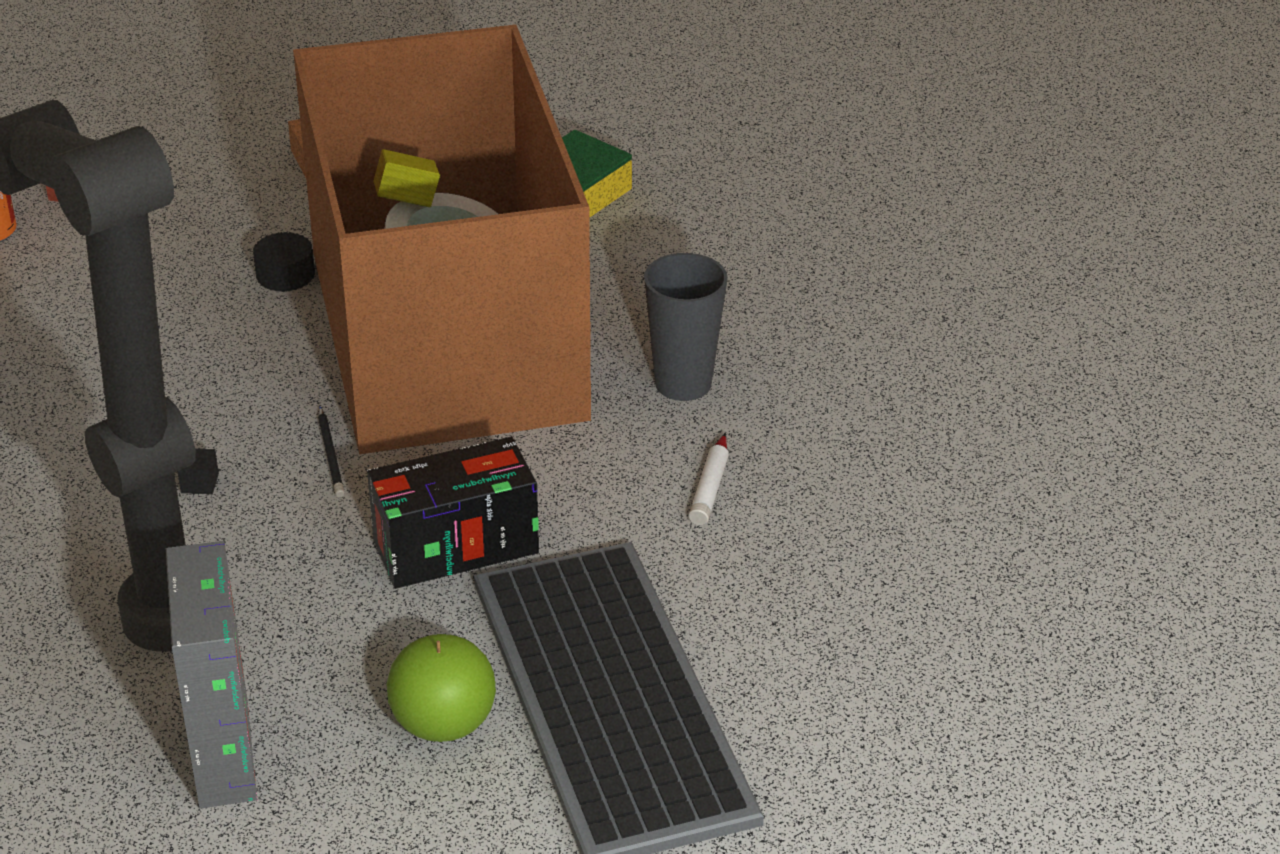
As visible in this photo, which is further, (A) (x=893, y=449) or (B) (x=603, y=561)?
(A) (x=893, y=449)

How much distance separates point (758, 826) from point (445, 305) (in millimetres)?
510

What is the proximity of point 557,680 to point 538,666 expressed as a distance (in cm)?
2.0

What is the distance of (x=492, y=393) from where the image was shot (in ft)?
6.303

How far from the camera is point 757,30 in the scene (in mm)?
2487

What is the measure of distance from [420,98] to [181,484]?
0.430 m

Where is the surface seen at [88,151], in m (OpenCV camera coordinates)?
(-0.353, -0.176, 1.465)

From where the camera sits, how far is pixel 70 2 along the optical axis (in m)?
2.524

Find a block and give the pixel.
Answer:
[406,178]

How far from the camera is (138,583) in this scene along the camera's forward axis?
1725 millimetres

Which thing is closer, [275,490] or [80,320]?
[275,490]

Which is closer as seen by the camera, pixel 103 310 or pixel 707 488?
pixel 103 310

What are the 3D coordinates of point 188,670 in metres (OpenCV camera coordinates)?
(-0.303, 0.164, 1.538)

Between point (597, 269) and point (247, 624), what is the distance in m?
0.544

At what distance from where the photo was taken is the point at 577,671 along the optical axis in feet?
5.620

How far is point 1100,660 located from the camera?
5.727ft

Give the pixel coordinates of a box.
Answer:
(454, 511)

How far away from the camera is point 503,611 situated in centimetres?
175.8

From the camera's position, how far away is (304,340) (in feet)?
6.728
